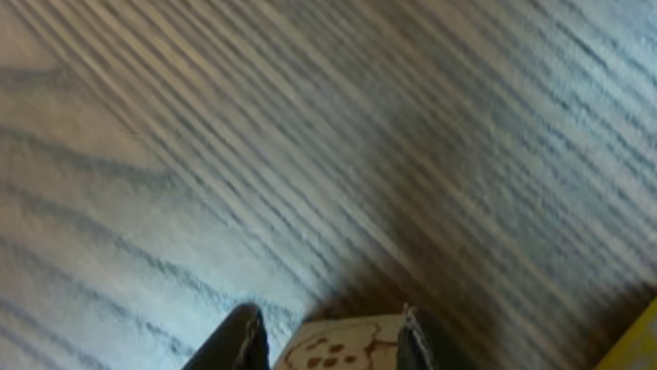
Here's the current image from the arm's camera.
gripper-frame up/down to the red drawing at 331,357	1.8 cm down
the red drawing at 331,357 forward offset from the fingertips along the gripper's axis	1.4 cm
